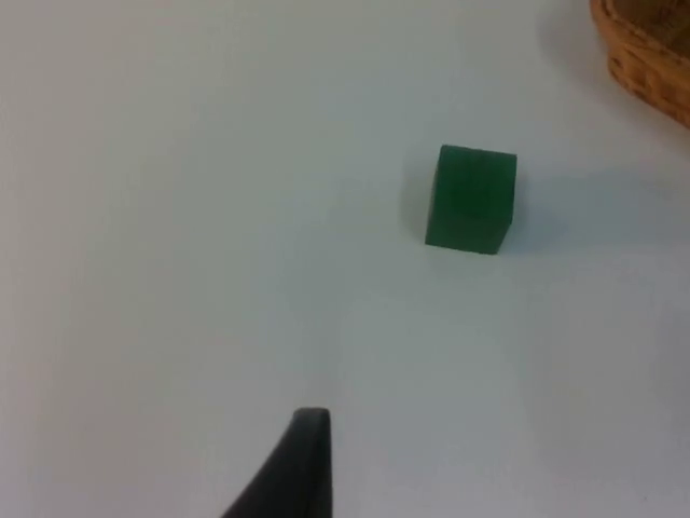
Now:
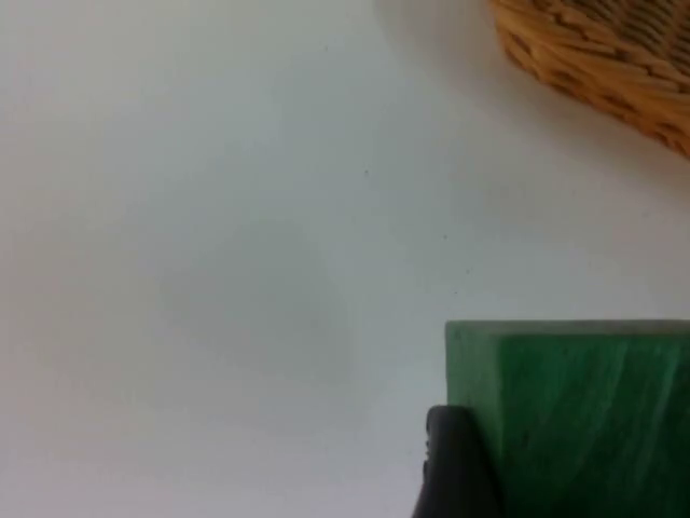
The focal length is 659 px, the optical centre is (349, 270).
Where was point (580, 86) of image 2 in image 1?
[651, 87]
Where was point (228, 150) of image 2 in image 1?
[440, 86]
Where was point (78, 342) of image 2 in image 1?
[340, 153]
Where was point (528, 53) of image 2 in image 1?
[623, 65]
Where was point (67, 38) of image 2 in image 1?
[373, 22]
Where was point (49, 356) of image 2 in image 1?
[324, 155]
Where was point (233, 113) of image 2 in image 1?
[447, 70]
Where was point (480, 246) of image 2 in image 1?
[572, 161]
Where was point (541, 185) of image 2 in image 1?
[619, 140]
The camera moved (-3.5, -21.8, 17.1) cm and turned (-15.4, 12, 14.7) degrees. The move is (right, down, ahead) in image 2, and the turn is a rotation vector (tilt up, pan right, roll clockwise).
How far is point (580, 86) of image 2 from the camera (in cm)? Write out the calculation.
Match in image 1: (651, 87)
Lens distortion: small
Without the rotation = (651, 87) rotated by (15.4, -12, -14.7) degrees = (444, -164)
Parallax in y = -164 - 86 = -250 px
Pixels from centre = -164 - 270 = -434 px
Depth = (focal length × move down - pixels from centre × move ahead) / parallax = (659 × (-21.8) - (-434) × 17.1) / (-250) = (-14366.2 - (-7421.4)) / (-250) = -6944.8 / (-250) = 27.8 cm
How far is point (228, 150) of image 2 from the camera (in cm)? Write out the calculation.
Match in image 1: (440, 86)
Lens distortion: small
Without the rotation = (440, 86) rotated by (15.4, -12, -14.7) degrees = (224, -126)
Parallax in y = -126 - 150 = -276 px
Pixels from centre = -126 - 270 = -396 px
Depth = (focal length × move down - pixels from centre × move ahead) / parallax = (659 × (-21.8) - (-396) × 17.1) / (-276) = (-14366.2 - (-6771.6)) / (-276) = -7594.6 / (-276) = 27.5 cm
